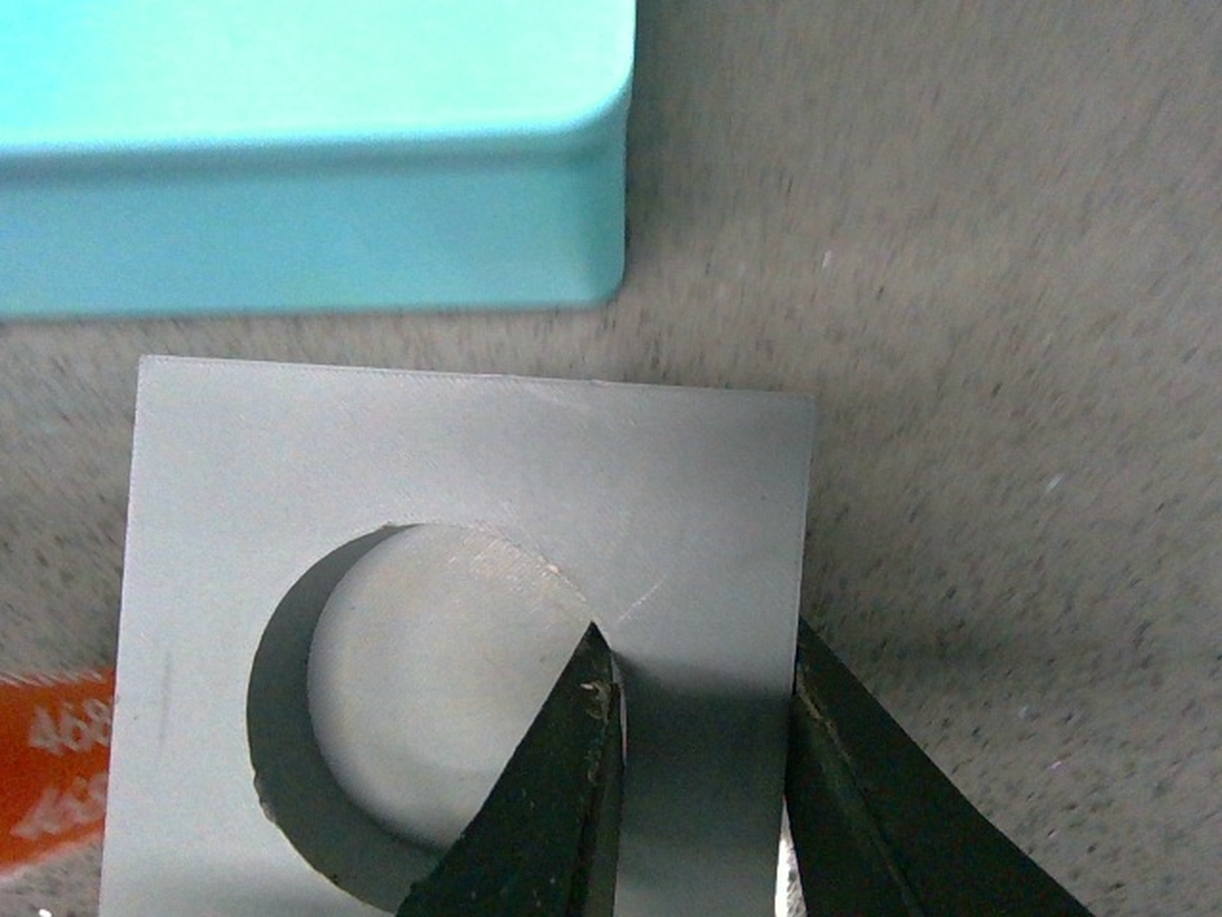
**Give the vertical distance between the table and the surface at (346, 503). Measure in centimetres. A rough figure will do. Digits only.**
14

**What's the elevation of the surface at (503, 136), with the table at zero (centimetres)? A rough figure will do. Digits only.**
10

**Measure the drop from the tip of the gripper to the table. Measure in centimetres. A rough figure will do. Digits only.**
12

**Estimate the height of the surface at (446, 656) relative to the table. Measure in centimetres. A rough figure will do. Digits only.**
12

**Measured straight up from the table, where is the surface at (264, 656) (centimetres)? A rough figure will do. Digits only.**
13

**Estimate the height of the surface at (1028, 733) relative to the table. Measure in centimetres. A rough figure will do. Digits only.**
0

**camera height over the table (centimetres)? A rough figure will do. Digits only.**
23

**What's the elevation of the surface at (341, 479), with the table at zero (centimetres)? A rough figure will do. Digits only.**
14

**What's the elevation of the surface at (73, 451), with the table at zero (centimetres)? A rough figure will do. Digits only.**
0

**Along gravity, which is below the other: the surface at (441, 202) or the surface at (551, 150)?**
surface at (441, 202)

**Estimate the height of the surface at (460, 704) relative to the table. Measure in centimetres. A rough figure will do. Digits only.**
12

